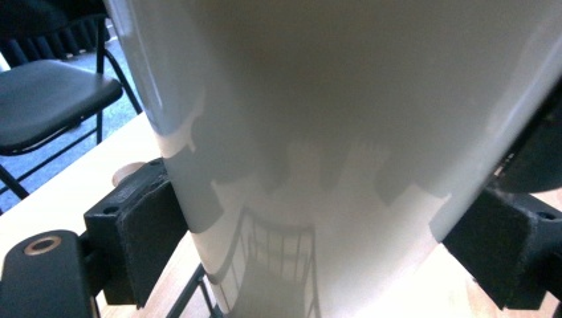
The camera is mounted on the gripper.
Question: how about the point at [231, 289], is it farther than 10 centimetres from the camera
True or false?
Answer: false

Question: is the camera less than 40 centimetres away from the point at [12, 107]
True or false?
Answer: false

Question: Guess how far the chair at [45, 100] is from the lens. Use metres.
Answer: 0.785 metres

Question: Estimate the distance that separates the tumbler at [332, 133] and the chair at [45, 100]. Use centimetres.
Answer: 100.3 centimetres

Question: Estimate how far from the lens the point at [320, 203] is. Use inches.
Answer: 2.1 inches

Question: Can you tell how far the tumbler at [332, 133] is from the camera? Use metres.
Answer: 0.044 metres

